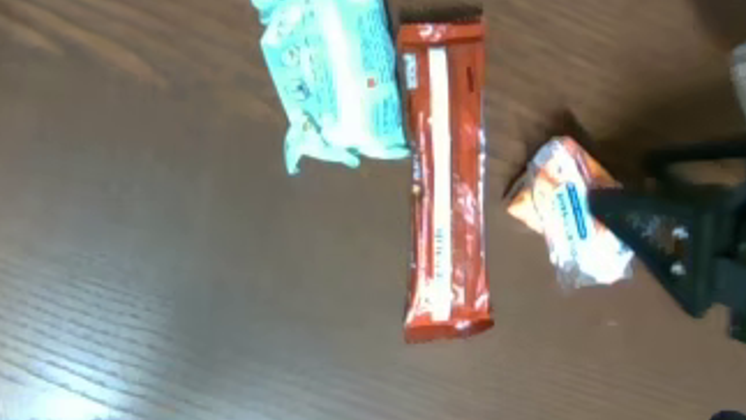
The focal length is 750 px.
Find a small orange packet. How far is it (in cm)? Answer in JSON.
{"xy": [444, 47], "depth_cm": 41.2}
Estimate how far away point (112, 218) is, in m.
0.418
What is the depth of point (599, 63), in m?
0.444
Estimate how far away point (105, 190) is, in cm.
41.6
